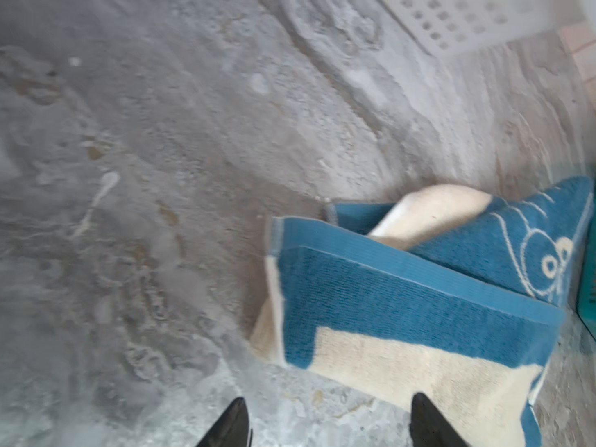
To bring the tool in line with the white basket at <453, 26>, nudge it right.
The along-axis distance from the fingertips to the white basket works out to seventeen centimetres.
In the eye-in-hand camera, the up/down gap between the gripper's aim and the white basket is thirteen centimetres up.
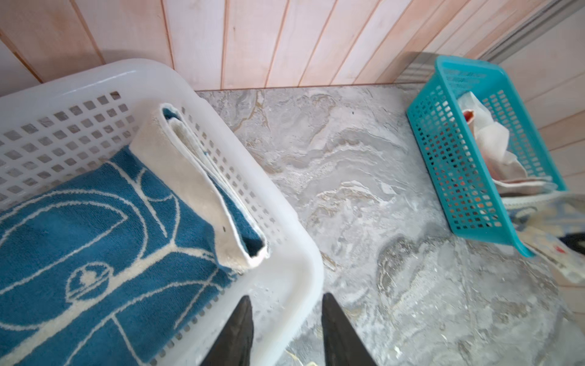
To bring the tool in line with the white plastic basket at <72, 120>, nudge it left.
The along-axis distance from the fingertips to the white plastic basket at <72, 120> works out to twelve centimetres.
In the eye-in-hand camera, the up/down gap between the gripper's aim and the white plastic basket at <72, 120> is six centimetres up.
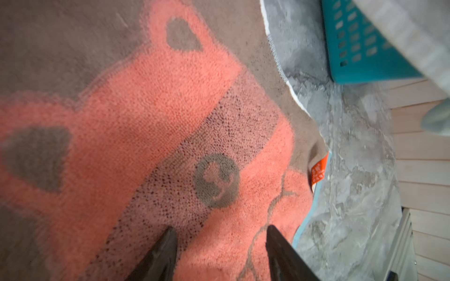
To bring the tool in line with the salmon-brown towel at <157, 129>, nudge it left.
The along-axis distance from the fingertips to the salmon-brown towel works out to two centimetres.
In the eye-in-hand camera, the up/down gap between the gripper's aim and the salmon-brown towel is six centimetres up.
